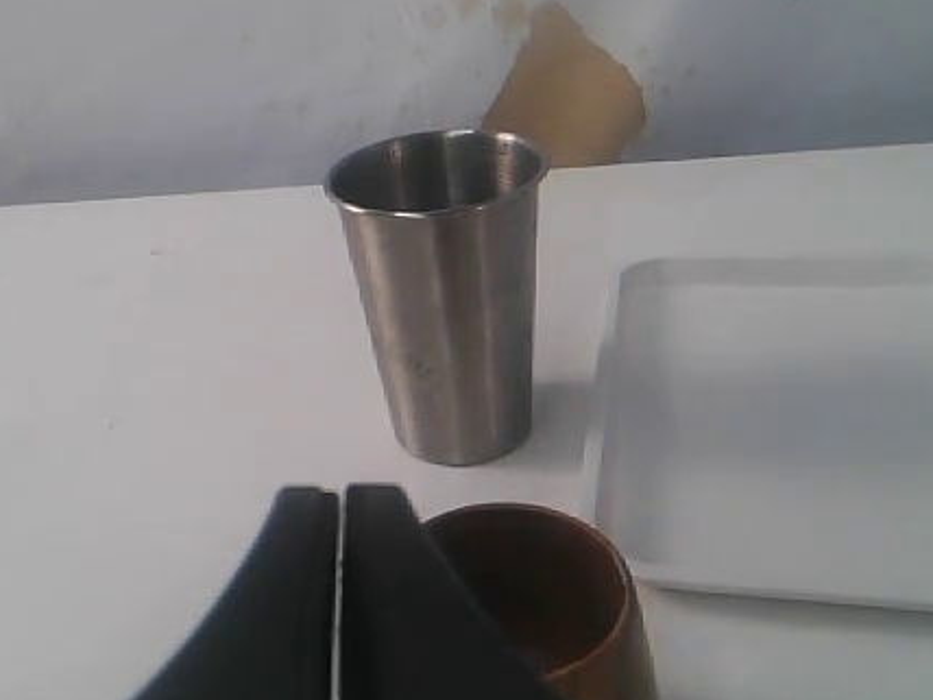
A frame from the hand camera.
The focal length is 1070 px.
What's your best estimate of how long the tumbler is?
13.6 cm
What's the grasp width for the tumbler?
6.6 cm
Who is nearer to the camera, the tumbler or the brown cup?
the brown cup
What depth does the camera see the tray at?
42.3 cm
